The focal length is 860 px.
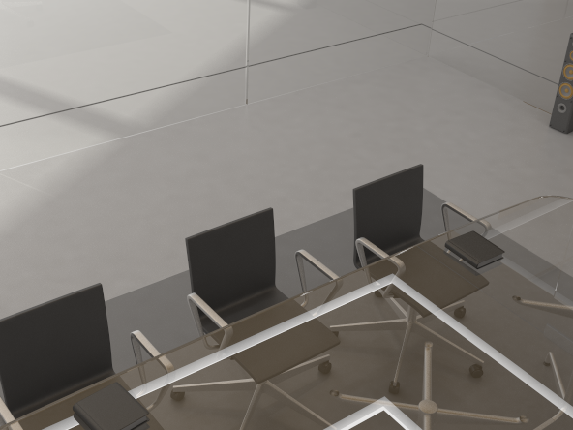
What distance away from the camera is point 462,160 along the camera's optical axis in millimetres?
5718

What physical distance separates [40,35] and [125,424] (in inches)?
123

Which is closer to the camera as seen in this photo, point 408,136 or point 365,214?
point 365,214

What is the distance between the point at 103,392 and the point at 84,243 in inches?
82.4

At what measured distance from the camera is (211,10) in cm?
570

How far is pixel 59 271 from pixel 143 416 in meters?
2.00

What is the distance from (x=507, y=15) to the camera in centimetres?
643

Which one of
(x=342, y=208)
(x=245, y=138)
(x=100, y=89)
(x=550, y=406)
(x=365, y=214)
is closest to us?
(x=550, y=406)

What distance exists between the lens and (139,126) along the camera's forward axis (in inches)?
228

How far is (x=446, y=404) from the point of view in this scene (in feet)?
9.16

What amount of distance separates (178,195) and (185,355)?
2348mm

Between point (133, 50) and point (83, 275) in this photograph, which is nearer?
point (83, 275)

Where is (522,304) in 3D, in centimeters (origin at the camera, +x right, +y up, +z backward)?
(89, -34, -325)

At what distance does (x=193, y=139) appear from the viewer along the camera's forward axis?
18.9 ft

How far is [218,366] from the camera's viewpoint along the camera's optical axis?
114 inches

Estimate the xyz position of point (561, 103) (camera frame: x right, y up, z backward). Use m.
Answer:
(1.94, 0.79, -6.05)

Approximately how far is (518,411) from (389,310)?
0.61 m

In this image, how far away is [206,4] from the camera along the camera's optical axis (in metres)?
5.65

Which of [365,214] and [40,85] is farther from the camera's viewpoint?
[40,85]

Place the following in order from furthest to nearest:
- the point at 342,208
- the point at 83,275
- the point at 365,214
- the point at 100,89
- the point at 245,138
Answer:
the point at 245,138, the point at 100,89, the point at 342,208, the point at 83,275, the point at 365,214

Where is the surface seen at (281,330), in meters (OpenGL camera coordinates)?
(-0.02, -0.41, -3.06)

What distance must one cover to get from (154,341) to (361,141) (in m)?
2.41

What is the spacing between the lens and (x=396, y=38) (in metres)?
6.92
